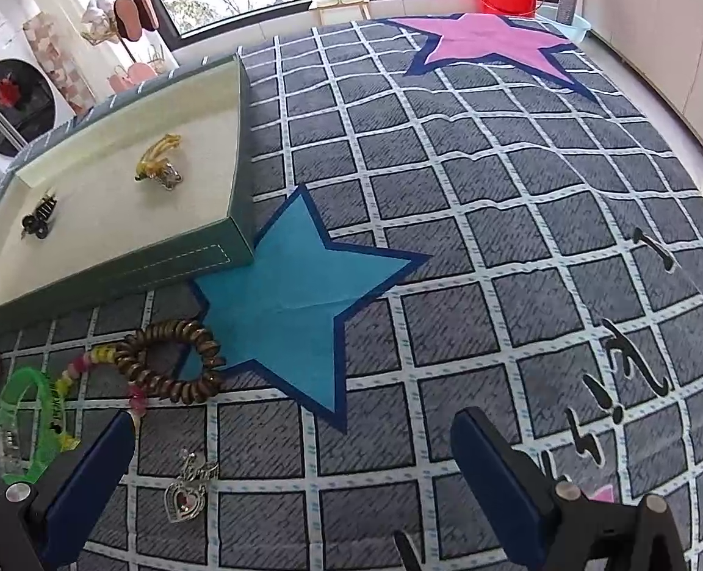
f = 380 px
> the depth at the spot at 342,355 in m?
0.156 m
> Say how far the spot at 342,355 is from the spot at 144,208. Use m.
0.173 m
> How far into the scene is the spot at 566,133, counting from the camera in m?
0.210 m
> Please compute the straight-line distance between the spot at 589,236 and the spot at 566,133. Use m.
0.091 m
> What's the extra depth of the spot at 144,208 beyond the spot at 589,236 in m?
0.058 m
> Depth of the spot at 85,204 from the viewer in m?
0.246 m
